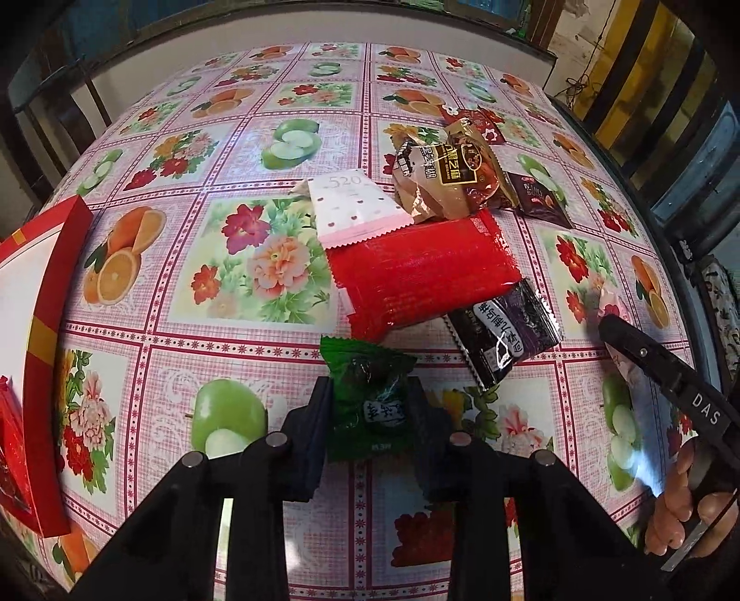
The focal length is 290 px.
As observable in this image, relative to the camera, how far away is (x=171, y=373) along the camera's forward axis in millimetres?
121

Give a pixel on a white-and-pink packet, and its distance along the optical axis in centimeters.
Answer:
(356, 208), 15.0 centimeters

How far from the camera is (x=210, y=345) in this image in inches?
5.14

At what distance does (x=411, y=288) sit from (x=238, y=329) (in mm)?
91

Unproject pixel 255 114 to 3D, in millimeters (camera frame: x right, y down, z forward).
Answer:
(-120, -208, 231)

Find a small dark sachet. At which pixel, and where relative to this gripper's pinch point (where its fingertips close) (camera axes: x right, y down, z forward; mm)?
[539, 201], offset (137, -122, 56)

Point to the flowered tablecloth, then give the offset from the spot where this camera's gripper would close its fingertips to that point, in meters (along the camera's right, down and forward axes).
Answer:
(231, 139), offset (-0.128, -0.195, 0.078)

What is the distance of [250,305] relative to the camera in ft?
0.467

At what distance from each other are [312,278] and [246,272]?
0.039 meters

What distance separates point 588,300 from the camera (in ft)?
0.563

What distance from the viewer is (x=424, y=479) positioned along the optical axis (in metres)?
0.069

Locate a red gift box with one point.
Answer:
(42, 296)

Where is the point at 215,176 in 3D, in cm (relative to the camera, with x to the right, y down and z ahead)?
(-12.2, -10.7, 18.5)

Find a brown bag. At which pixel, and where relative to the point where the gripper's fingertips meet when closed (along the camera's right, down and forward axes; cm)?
[444, 180], offset (4.9, -11.7, 3.2)

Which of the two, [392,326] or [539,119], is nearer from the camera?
[392,326]

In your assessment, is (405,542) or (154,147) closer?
(405,542)

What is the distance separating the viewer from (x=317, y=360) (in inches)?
5.28

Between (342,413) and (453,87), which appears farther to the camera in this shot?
(453,87)

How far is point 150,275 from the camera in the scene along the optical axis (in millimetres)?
142

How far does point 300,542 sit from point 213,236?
179 millimetres

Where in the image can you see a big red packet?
(426, 273)

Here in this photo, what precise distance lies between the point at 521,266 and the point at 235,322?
183 millimetres

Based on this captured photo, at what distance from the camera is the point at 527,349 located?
0.430 ft
